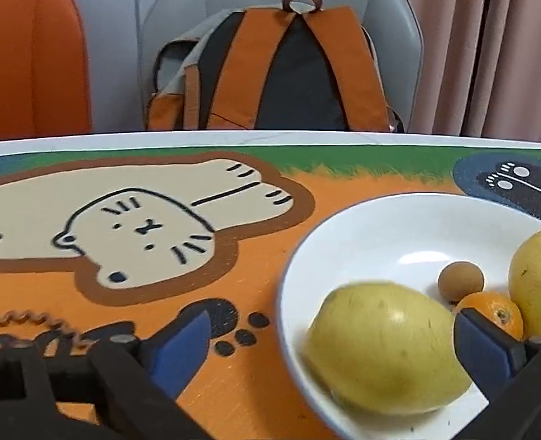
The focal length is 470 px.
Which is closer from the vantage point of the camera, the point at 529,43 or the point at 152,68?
the point at 152,68

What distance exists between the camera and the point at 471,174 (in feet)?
1.331

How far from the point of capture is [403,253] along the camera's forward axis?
290 millimetres

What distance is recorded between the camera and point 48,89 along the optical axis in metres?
0.858

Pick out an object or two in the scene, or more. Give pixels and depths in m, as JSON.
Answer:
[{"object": "plate", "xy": [371, 237], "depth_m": 0.287}]

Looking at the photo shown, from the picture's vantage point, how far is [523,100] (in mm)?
1553

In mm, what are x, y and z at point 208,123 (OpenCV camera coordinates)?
(-88, -132, 642)

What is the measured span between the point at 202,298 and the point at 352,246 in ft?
0.321

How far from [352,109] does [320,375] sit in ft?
1.704

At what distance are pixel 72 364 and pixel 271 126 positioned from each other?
1.876 ft

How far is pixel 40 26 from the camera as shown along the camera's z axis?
808 mm

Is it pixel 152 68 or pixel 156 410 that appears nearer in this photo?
pixel 156 410

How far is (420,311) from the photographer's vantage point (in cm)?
18.9

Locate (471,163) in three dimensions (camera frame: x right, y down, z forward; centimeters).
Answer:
(19.4, -5.5, 42.3)

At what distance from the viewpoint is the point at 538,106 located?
5.161ft

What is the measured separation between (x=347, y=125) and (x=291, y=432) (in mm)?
505

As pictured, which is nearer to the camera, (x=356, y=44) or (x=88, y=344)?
(x=88, y=344)

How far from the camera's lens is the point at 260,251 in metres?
0.322
